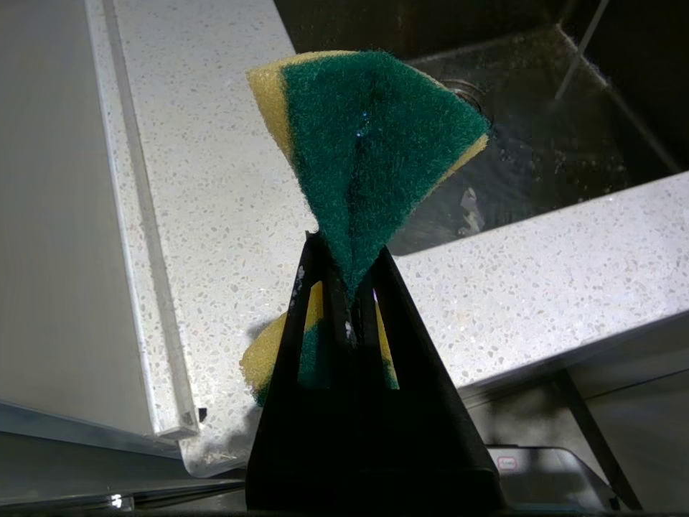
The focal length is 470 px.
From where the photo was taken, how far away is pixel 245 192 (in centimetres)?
36.5

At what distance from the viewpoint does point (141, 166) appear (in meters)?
0.350

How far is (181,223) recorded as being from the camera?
34.8 centimetres

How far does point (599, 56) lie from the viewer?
29.00 inches

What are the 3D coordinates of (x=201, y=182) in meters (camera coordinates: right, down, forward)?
(-0.114, -0.060, 0.364)

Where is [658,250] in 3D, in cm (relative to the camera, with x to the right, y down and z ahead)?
(23.8, -0.5, 37.5)

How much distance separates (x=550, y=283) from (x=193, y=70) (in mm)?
346

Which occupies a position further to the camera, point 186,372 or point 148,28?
point 148,28

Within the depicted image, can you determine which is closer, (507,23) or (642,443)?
(507,23)

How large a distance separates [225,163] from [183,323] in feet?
0.446

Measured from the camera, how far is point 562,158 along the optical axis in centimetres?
67.9

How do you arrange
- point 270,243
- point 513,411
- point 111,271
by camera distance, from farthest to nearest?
point 513,411 > point 270,243 > point 111,271

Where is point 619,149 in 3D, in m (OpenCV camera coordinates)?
(0.383, -0.152, 0.686)

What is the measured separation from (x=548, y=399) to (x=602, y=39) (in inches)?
29.93

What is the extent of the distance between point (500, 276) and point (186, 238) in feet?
0.775

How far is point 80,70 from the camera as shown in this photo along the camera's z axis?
30.5cm

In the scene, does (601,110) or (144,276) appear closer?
(144,276)

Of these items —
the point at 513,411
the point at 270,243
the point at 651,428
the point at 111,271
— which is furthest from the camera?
the point at 513,411

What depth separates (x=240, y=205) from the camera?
1.180ft

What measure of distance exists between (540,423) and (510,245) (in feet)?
2.857

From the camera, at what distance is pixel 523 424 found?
42.80 inches

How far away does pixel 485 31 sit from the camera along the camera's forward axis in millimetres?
722

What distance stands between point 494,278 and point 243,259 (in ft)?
0.611
